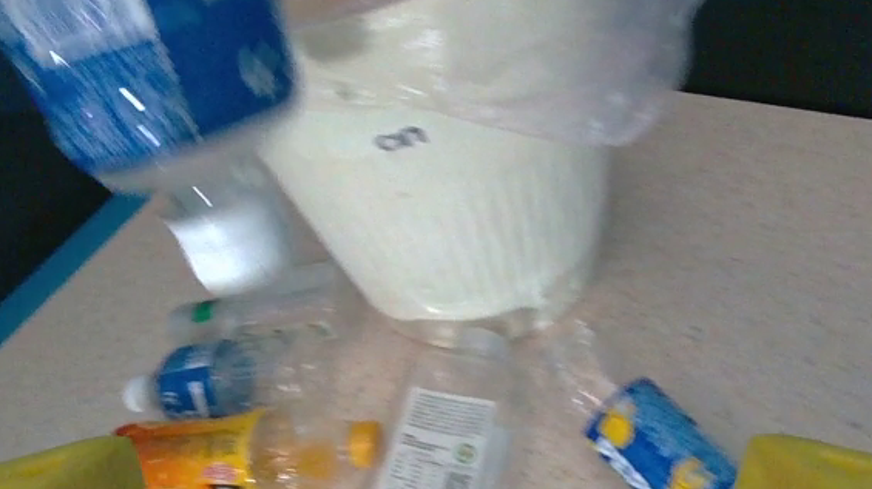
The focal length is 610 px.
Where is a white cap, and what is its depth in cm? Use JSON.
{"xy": [139, 391], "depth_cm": 47.4}
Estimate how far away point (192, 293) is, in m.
0.596
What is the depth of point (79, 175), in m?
0.716
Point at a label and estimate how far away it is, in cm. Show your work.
Pixel: (653, 445)
Edge pixels: (628, 485), (694, 422)
Size in the image = √((694 − 628)² + (485 − 422)²) = 91 px
Physical size ≈ 5.2 cm
Depth = focal length × physical size ÷ size in the image = 610 × 5.2 ÷ 91 = 34.9 cm
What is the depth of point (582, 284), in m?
0.464
